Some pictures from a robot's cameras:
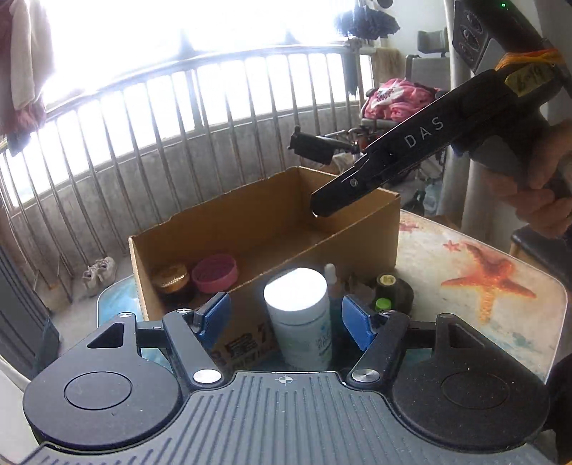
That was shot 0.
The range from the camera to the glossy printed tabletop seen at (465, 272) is 1.1 ft.
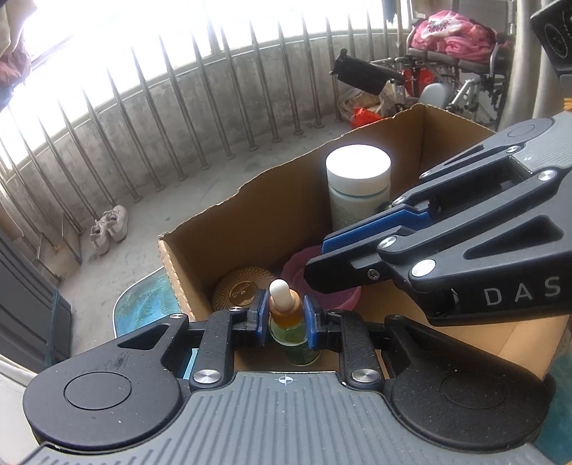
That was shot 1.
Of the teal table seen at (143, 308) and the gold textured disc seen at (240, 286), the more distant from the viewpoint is the teal table.
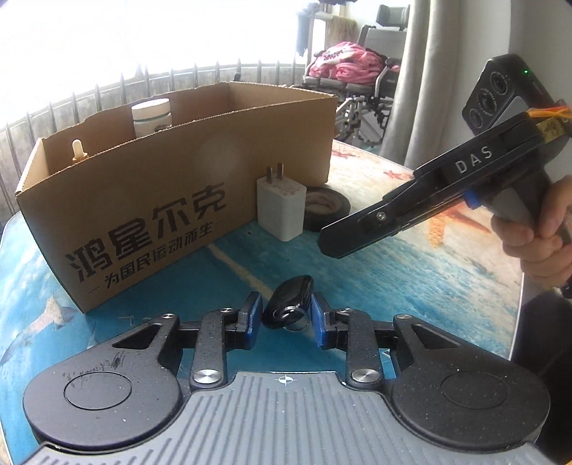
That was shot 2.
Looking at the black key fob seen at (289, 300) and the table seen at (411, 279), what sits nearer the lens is the black key fob.
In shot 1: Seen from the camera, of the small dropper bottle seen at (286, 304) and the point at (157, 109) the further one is the point at (157, 109).
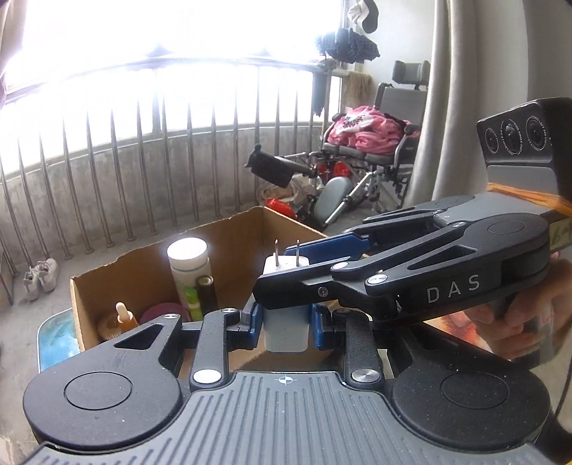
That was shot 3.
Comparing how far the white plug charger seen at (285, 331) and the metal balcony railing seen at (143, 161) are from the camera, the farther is the metal balcony railing.
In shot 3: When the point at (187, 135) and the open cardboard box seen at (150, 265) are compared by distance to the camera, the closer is the open cardboard box seen at (150, 265).
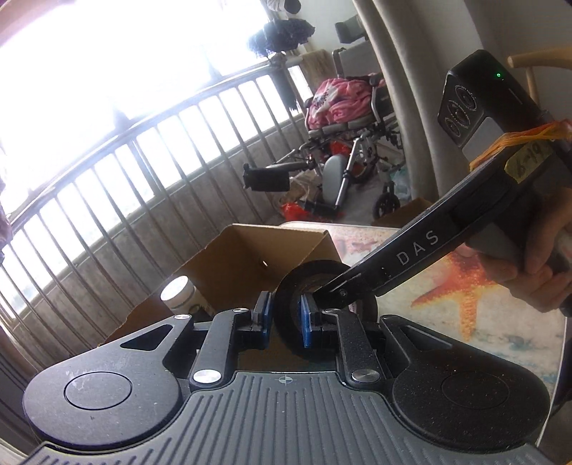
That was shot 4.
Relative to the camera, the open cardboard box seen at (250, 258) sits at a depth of 1.4 ft.
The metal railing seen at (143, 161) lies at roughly 4.4 ft from the camera.
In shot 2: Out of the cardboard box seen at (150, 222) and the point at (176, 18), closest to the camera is the cardboard box seen at (150, 222).
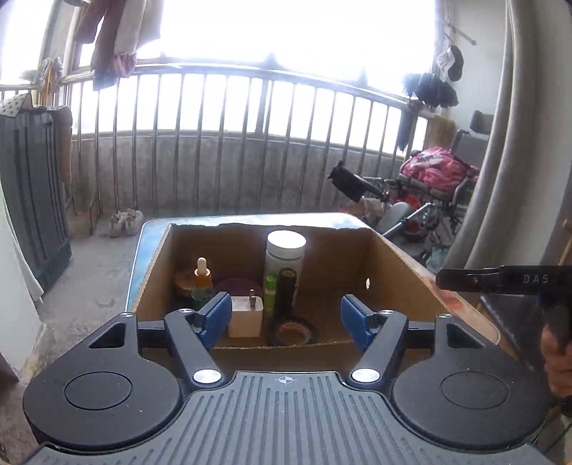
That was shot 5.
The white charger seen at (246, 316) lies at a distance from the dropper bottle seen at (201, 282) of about 0.2 ft.
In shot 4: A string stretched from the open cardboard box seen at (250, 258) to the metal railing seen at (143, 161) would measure 4.3 ft.
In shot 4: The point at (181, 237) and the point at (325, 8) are 5.8 ft apart.
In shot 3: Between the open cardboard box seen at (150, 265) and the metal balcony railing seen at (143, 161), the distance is 4.3 ft.
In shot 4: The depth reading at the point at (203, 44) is 4.4 ft.
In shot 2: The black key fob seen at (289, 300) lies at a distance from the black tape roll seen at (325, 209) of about 0.4 ft.
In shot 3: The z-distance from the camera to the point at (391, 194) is 4.3 ft.
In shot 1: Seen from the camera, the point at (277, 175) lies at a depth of 0.6 ft.
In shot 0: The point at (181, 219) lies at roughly 1.2 ft from the camera.
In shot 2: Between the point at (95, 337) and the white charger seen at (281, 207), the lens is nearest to the point at (95, 337).
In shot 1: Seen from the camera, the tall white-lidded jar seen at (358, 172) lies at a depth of 0.6 ft.
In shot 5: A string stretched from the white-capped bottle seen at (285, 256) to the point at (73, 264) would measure 4.7 ft.
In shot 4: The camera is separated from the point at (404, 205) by 3.8 ft.
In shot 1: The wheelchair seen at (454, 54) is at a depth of 2.4 ft.
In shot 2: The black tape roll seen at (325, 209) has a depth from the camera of 0.8 ft.
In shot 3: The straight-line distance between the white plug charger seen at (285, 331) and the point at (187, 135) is 5.0 ft.
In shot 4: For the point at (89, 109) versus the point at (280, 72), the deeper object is the point at (280, 72).
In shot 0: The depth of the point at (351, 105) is 5.6 ft.
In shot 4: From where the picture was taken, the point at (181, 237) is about 5.2 ft away.
